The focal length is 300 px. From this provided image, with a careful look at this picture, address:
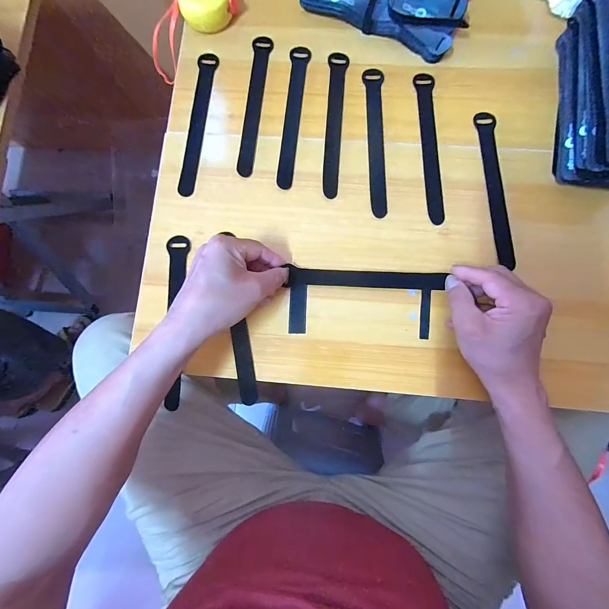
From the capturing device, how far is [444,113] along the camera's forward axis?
14.57 inches

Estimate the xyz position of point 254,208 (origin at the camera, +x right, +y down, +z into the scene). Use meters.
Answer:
(-0.061, -0.118, 0.367)

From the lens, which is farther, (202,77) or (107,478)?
(202,77)

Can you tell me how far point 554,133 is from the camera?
14.30 inches

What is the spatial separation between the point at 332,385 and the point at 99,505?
23.2 centimetres

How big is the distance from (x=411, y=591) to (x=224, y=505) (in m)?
0.239

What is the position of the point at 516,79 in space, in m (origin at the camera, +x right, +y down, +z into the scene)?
(0.269, -0.285, 0.378)

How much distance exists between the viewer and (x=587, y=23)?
32.0 centimetres

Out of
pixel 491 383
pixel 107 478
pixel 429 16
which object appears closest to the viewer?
pixel 107 478

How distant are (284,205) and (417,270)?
0.578 ft

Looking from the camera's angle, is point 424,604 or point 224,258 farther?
point 424,604

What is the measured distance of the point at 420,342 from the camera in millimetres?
331

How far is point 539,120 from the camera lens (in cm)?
36.4

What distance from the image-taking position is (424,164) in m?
0.363

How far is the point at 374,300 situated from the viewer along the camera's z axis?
0.342 m

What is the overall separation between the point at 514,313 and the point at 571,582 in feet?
0.768

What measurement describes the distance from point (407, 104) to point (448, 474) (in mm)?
491

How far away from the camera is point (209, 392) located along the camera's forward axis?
1.434 ft

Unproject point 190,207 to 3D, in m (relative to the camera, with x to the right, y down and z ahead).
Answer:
(-0.140, -0.119, 0.366)

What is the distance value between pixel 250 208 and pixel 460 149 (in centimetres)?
26.5

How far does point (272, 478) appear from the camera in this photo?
1.431ft

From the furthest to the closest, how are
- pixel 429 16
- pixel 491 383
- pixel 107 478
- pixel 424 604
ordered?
pixel 429 16 → pixel 424 604 → pixel 491 383 → pixel 107 478

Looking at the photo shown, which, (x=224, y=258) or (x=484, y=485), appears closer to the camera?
(x=224, y=258)
